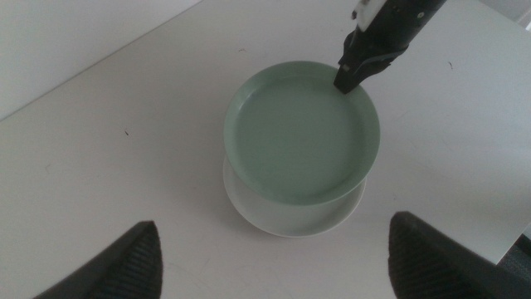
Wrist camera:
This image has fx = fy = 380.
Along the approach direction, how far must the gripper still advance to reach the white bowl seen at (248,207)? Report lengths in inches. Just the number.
12.9
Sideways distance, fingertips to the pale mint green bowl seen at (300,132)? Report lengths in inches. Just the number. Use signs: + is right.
+1.6
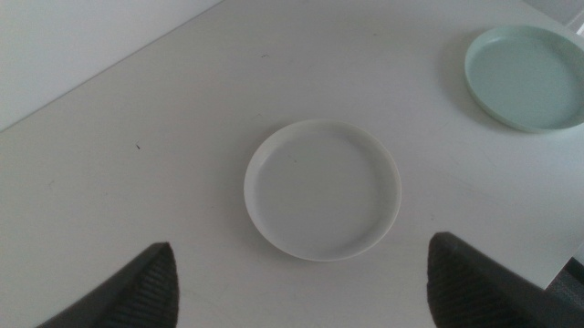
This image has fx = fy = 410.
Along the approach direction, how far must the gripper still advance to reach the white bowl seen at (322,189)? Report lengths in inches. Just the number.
14.6
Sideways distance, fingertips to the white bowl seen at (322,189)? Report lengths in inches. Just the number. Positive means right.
+1.4
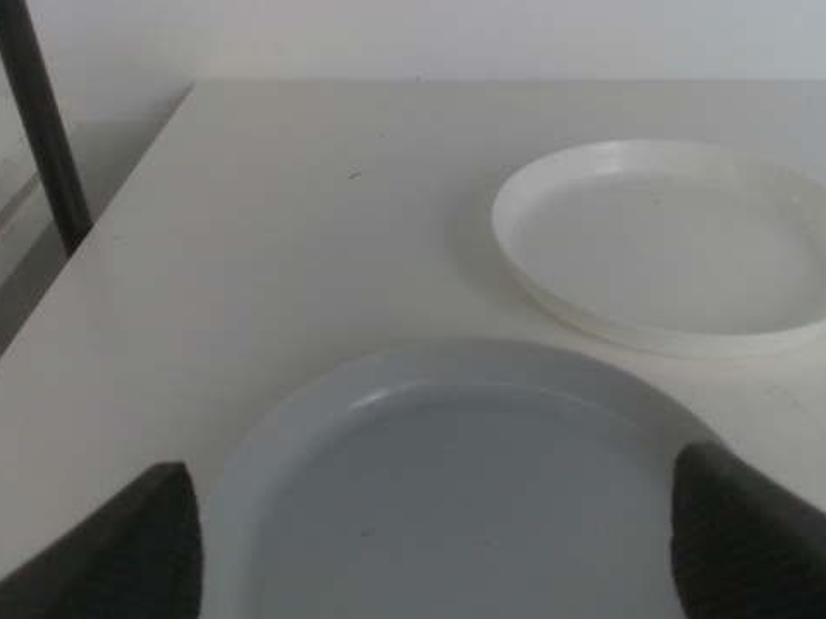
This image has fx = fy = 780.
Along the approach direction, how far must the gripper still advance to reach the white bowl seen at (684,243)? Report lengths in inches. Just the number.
12.1
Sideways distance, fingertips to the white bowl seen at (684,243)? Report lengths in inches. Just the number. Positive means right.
+5.6
